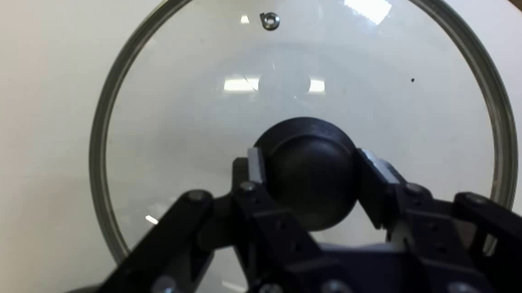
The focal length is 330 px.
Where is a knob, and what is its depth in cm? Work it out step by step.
Pixel: (311, 172)
Edge pixels: (297, 117), (328, 228)
Size in the image = sqrt((328 - 297)^2 + (228 - 117)^2) = 115 px
Real size: about 5.6 cm
Distance from the camera = focal length * real size / size in the image = 330 * 5.6 / 115 = 16.1 cm
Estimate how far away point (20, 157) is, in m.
0.31
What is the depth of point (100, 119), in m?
0.21
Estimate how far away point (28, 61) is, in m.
0.30
